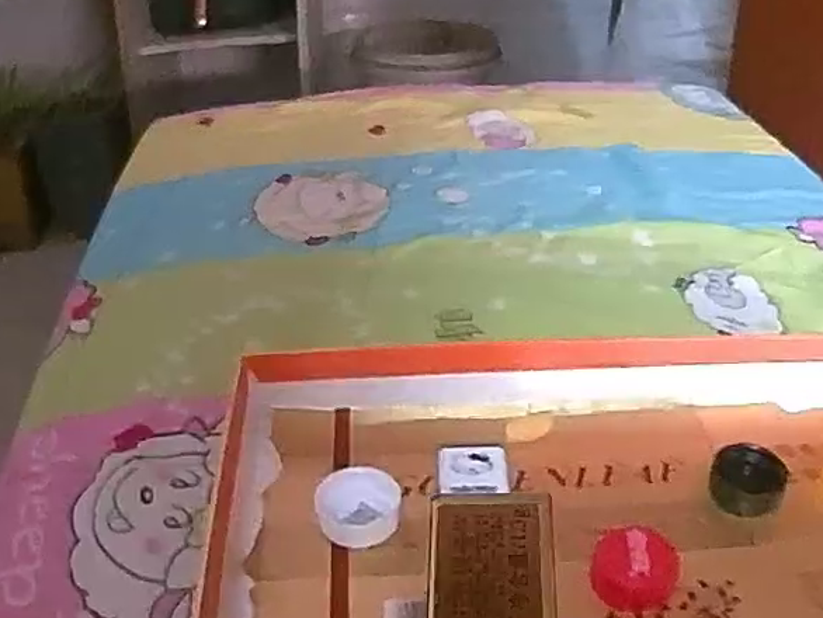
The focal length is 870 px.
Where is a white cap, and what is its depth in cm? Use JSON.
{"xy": [358, 503], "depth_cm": 30.4}
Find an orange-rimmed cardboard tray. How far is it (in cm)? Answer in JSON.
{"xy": [570, 358], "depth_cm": 35.3}
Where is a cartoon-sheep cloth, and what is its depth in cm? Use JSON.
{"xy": [402, 257], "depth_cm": 46.4}
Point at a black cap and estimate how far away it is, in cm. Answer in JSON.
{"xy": [746, 478], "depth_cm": 32.0}
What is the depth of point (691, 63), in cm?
130.5
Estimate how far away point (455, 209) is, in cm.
51.1
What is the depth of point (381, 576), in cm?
29.3
